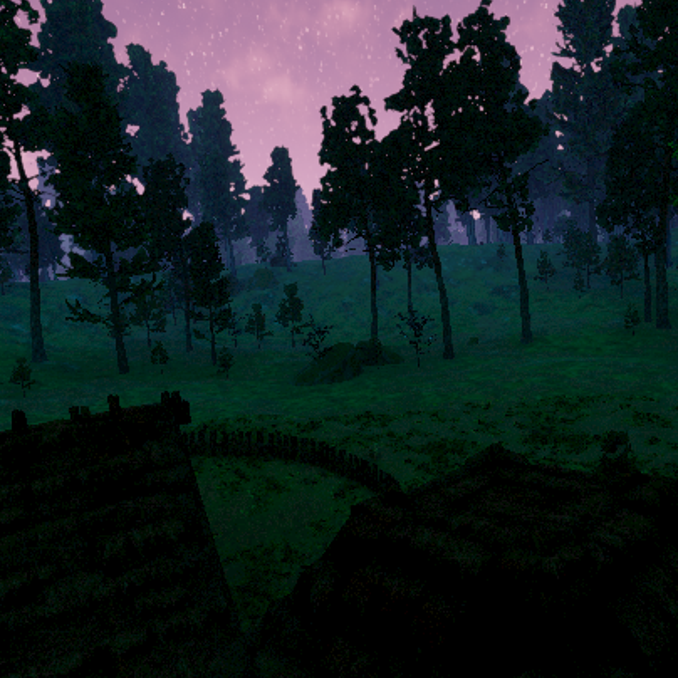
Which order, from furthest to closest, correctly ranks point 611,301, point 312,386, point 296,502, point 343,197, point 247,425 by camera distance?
1. point 611,301
2. point 343,197
3. point 312,386
4. point 247,425
5. point 296,502

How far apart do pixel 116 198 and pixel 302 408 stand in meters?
34.9

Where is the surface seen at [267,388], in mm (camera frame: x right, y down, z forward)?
(-6773, 4880, 54287)

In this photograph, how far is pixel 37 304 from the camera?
217ft

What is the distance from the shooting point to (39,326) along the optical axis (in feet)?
218

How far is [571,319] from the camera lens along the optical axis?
66.5 metres

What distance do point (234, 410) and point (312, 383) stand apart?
32.5 ft

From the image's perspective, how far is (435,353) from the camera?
61.9m

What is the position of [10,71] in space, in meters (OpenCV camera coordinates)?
(-36.21, -29.96, 64.63)

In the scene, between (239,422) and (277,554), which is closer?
(277,554)

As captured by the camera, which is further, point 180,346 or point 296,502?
point 180,346

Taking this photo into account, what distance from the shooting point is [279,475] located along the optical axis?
26.7m

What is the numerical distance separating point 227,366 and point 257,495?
36.1 metres

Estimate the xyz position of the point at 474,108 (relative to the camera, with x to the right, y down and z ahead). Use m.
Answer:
(14.16, -24.04, 54.30)

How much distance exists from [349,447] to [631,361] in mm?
30378

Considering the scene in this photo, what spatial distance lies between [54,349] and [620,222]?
7260 centimetres

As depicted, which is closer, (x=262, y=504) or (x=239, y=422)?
(x=262, y=504)

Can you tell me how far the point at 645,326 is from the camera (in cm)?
5935

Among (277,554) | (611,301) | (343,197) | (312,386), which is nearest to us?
(277,554)

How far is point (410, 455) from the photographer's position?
2772 cm

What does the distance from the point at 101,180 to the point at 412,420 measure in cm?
4331

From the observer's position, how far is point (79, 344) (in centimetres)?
7675

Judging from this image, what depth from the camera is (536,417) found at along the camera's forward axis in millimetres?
32896
